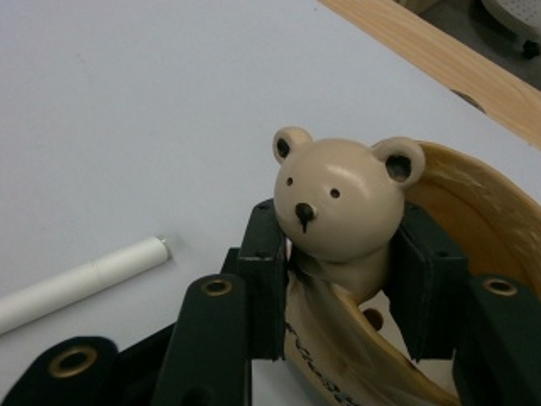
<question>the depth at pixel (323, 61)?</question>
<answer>9.8 in.</answer>
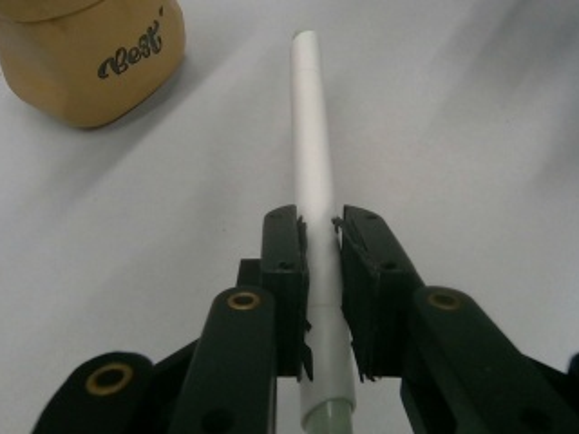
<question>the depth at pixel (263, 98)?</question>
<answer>7.9 in.</answer>
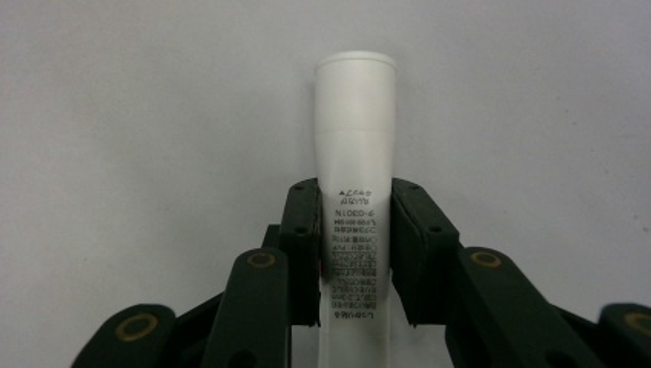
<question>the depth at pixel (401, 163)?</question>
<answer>4.4 in.</answer>
